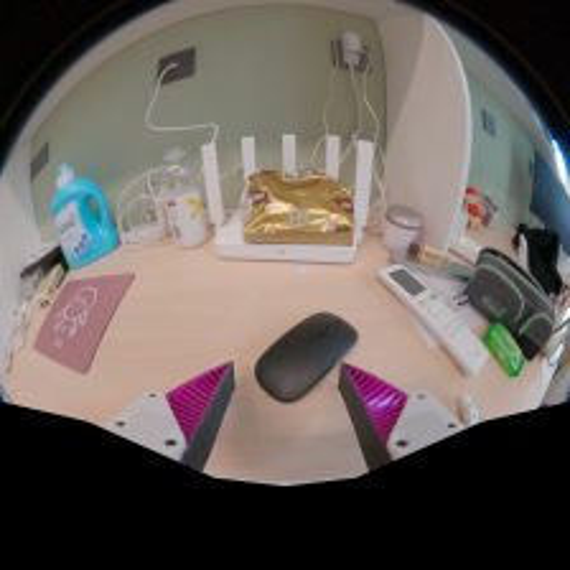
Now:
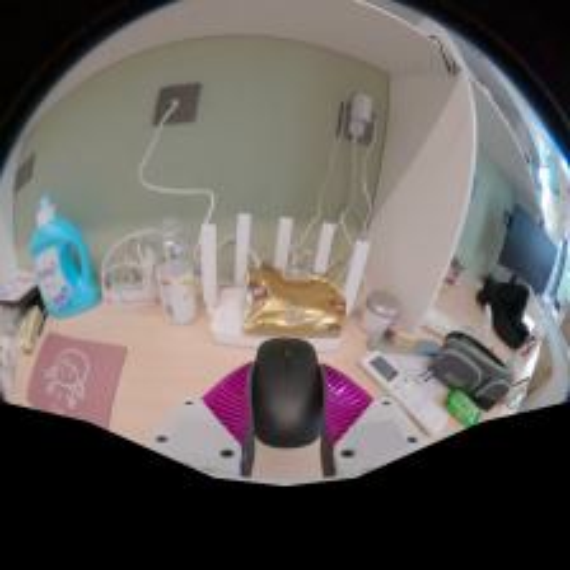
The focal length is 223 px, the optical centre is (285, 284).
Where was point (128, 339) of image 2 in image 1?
[138, 268]
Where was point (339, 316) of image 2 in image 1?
[348, 216]
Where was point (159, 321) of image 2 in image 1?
[170, 249]
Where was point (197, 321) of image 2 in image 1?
[206, 244]
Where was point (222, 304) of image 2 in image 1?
[229, 222]
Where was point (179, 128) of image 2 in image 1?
[180, 83]
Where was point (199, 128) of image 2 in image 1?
[199, 78]
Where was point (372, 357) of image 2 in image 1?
[393, 269]
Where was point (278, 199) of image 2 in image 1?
[284, 125]
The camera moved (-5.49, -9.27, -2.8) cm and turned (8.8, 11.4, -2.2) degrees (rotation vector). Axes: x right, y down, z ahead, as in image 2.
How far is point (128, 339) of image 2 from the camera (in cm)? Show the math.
Match in image 1: (138, 268)
Lens distortion: too large to triangulate
Estimated depth ~ 31.6 cm
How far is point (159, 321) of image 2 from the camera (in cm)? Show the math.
Match in image 1: (170, 249)
Lens distortion: too large to triangulate
Estimated depth ~ 37.1 cm
